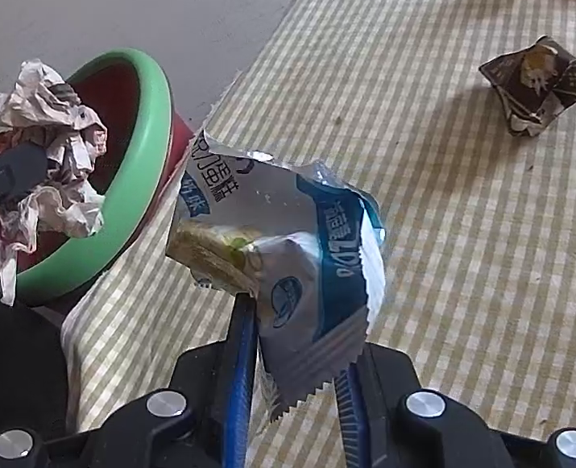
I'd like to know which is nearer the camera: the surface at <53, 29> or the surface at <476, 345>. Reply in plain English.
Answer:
For the surface at <53, 29> versus the surface at <476, 345>, closer to the camera is the surface at <476, 345>.
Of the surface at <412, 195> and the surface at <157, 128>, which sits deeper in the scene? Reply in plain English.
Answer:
Out of the surface at <412, 195> and the surface at <157, 128>, the one further from the camera is the surface at <157, 128>.
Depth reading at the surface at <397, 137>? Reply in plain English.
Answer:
The distance between the lens and the surface at <397, 137> is 11.3 inches.
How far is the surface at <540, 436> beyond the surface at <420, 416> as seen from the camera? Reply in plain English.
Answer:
The depth of the surface at <540, 436> exceeds that of the surface at <420, 416> by 4.0 inches.
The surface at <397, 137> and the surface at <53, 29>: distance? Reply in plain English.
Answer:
The Euclidean distance from the surface at <397, 137> to the surface at <53, 29> measures 17.9 inches.
